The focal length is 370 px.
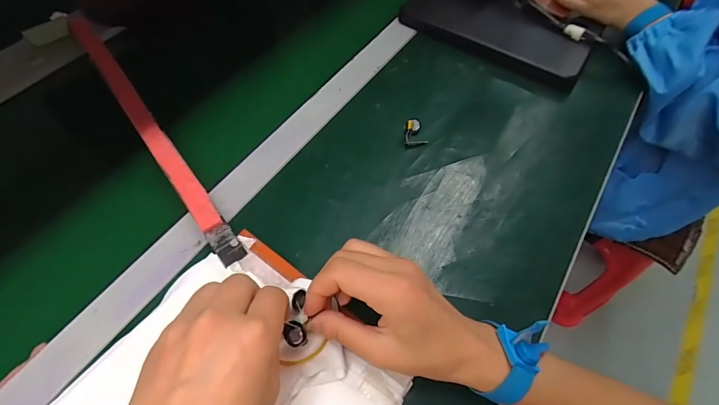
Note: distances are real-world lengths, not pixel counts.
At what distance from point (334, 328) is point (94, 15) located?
0.605 metres

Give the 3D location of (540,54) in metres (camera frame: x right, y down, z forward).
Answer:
(0.234, -0.191, 0.482)

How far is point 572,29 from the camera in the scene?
18.75 inches

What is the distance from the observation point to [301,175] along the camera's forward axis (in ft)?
1.325

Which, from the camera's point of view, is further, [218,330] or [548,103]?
[548,103]

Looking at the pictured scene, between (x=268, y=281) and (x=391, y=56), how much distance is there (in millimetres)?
337

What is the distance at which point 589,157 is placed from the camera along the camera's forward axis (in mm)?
414

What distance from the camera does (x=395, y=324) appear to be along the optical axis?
0.802 ft

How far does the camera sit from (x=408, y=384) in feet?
0.966

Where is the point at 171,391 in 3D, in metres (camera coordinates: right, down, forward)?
(-0.093, 0.094, 0.185)

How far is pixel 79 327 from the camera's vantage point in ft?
1.041

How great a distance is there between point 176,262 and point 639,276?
2.962 ft

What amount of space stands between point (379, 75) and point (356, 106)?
0.064 meters

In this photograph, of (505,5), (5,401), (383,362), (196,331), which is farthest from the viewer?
(505,5)

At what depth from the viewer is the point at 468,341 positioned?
0.847 feet

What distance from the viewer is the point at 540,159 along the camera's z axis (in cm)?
40.2

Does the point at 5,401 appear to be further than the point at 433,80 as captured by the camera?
No

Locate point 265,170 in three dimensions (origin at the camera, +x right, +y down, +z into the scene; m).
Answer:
(-0.102, -0.034, 0.405)

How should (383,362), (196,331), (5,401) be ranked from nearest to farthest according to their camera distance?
(196,331), (383,362), (5,401)

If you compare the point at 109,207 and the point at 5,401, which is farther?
the point at 109,207

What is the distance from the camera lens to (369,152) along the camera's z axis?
1.369ft

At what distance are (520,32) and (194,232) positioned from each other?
18.94 inches

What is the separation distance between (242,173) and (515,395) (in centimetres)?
32.1
